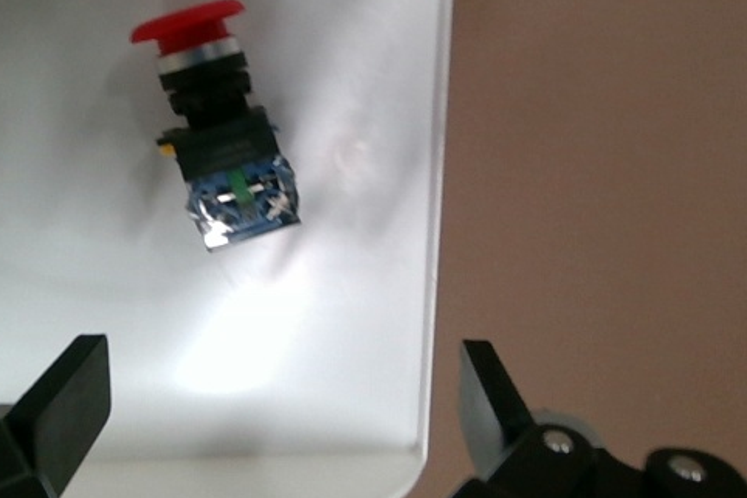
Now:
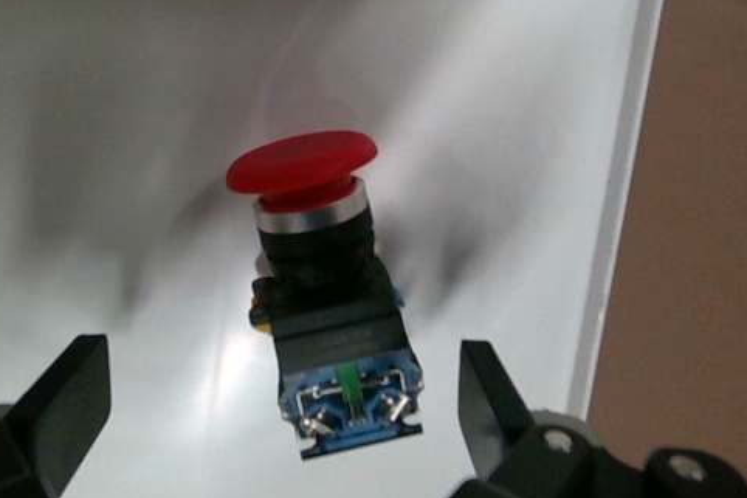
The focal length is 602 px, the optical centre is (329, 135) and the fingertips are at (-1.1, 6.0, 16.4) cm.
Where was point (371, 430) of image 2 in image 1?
[260, 224]
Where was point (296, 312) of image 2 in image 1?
[191, 131]
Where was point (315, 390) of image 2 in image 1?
[213, 195]
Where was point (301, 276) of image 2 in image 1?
[192, 103]
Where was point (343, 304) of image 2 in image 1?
[225, 122]
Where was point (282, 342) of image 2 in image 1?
[183, 153]
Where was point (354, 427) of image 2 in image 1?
[247, 223]
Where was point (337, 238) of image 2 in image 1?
[215, 70]
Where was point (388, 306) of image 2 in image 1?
[261, 121]
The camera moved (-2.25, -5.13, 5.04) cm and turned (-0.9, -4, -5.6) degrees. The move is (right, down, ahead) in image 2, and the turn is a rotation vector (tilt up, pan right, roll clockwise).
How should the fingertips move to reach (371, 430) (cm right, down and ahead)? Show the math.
Match in image 1: (260, 224)
Lens distortion: small
With the camera's turn undone = (260, 224) rotated by (0.9, 4, 5.6) degrees = (295, 209)
Shift in y = 209 - 430 = -221 px
Pixels from centre = 209 - 135 = 74 px
Depth = (focal length · move down - pixels from centre · move ahead) / shift = (602 · (-5.13) - 74 · 5.04) / (-221) = (-3088.26 - 372.96) / (-221) = -3461.22 / (-221) = 15.7 cm
Right of the camera = (x - centre x) · depth / focal length = (371 - 329) · 15.7 / 602 = 1.1 cm
Down from the camera = (y - centre y) · depth / focal length = (430 - 135) · 15.7 / 602 = 7.7 cm
From the fingertips = (right, down, depth) - fingertips = (1.1, 7.7, 15.7) - (-1.1, 6.0, 16.4) = (2.2, 1.7, -0.7) cm
Would the fingertips close on that exact spot? maybe
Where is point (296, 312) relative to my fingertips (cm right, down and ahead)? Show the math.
Match in image 1: (191, 131)
Lens distortion: small
With the camera's turn undone = (191, 131) rotated by (0.9, 4, 5.6) degrees = (236, 110)
Shift in y = 110 - 312 = -202 px
Pixels from centre = 110 - 135 = -25 px
Depth = (focal length · move down - pixels from centre · move ahead) / shift = (602 · (-5.13) - (-25) · 5.04) / (-202) = (-3088.26 - (-126)) / (-202) = -2962.26 / (-202) = 14.7 cm
Right of the camera = (x - centre x) · depth / focal length = (296 - 329) · 14.7 / 602 = -0.8 cm
Down from the camera = (y - centre y) · depth / focal length = (312 - 135) · 14.7 / 602 = 4.3 cm
From the fingertips = (right, down, depth) - fingertips = (-0.8, 4.3, 14.7) - (-1.1, 6.0, 16.4) = (0.3, -1.7, -1.7) cm
Would the fingertips close on that exact spot? no
